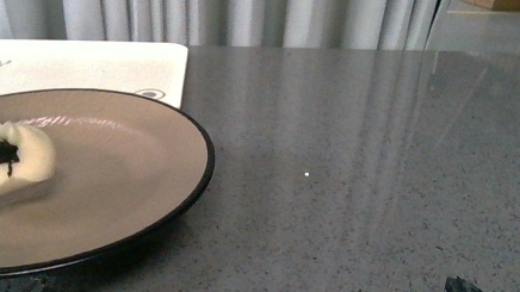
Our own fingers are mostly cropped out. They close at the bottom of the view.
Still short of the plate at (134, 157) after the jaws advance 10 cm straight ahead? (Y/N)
Y
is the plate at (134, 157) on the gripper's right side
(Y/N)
N
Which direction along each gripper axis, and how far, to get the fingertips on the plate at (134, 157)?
5.8 cm left, 8.6 cm down and 23.3 cm forward
